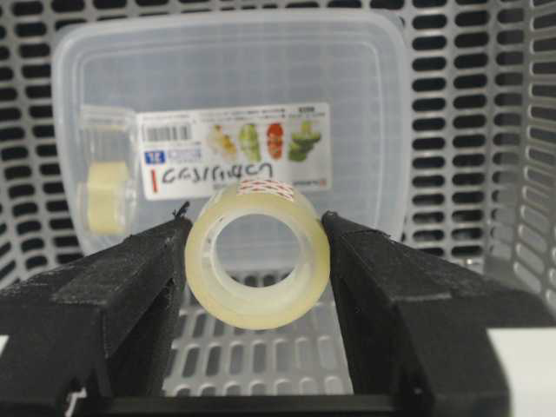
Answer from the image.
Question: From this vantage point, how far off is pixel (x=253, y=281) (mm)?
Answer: The depth is 358 mm.

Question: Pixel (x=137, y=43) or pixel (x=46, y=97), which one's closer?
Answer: Pixel (x=137, y=43) is nearer the lens.

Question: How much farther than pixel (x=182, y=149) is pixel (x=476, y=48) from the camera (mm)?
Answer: My estimate is 54 mm.

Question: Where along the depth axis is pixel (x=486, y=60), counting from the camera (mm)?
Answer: The camera is 393 mm from pixel (x=486, y=60).

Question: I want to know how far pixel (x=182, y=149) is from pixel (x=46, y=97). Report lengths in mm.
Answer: It comes to 131 mm.

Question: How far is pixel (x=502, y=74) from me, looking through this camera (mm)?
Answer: Looks like 397 mm.

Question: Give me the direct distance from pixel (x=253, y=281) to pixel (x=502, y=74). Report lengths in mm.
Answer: They're about 233 mm apart.

